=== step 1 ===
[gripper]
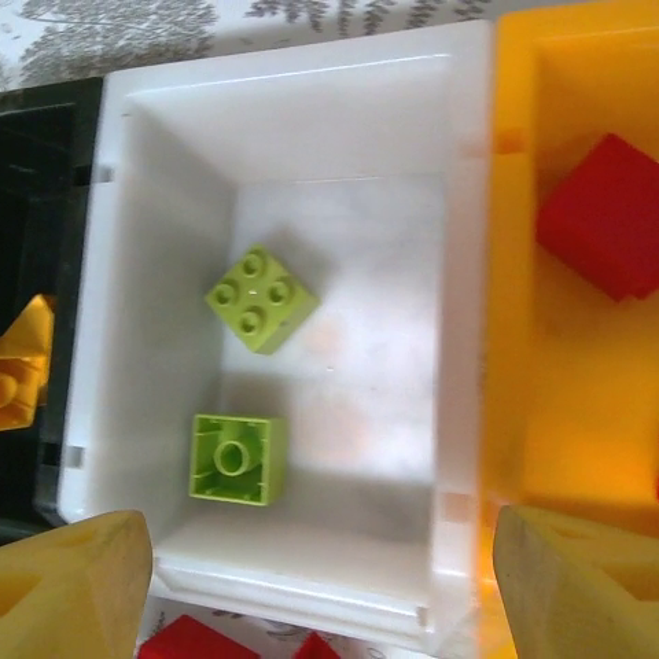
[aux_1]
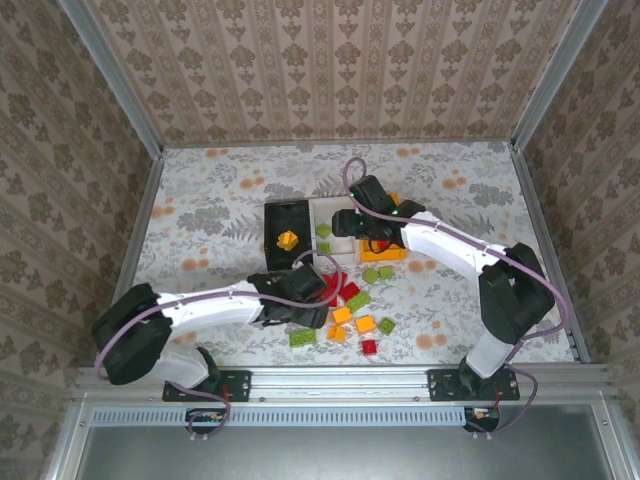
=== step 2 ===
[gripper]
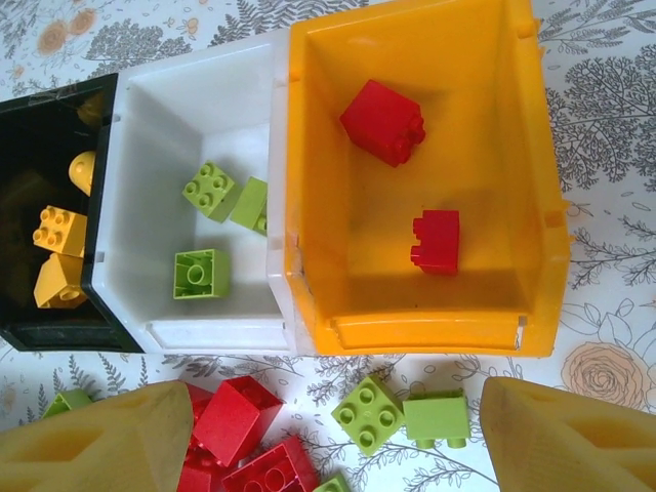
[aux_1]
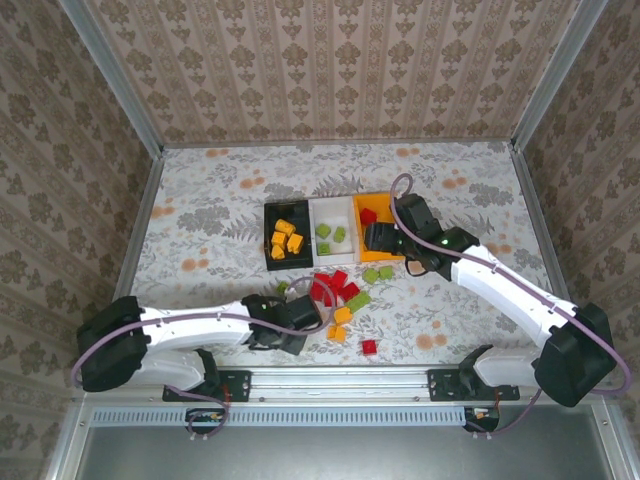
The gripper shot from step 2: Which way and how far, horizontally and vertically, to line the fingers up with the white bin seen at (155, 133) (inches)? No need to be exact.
The lateral and vertical move bringing the gripper in line with the white bin seen at (155, 133) is 5in to the left and 1in up.
